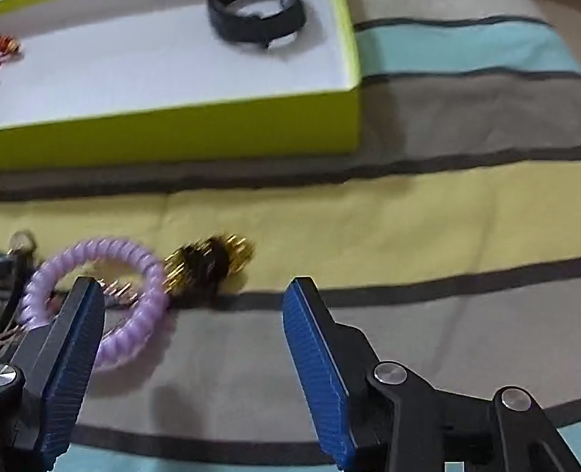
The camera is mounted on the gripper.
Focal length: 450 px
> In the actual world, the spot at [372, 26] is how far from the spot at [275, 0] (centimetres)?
Around 6.4 centimetres.
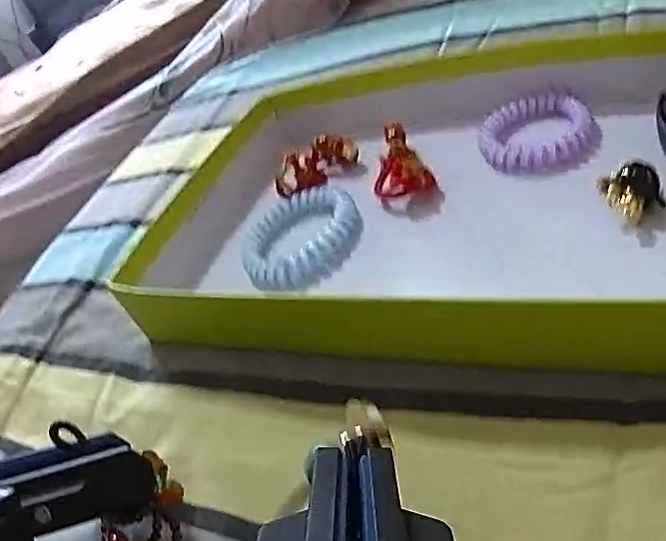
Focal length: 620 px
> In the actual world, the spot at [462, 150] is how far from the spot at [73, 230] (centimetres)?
Around 27.1 centimetres.
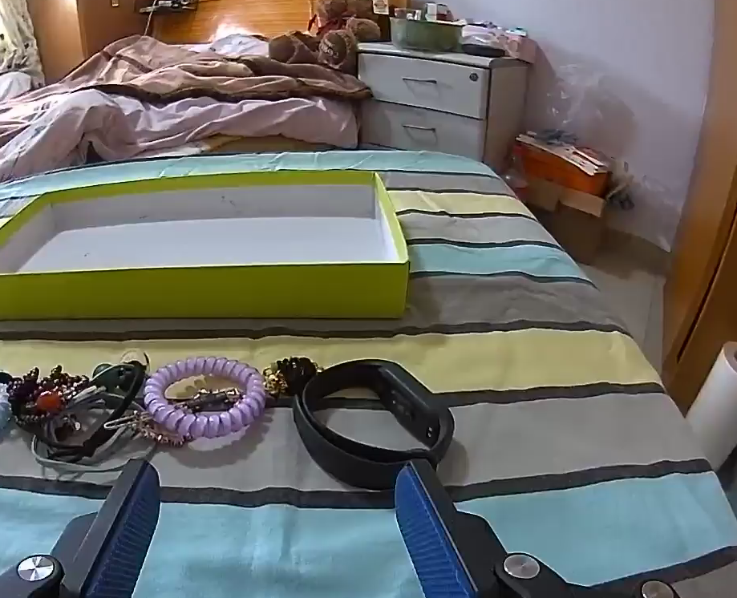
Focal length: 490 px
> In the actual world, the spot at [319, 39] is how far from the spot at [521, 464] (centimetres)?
Around 156.7 centimetres.
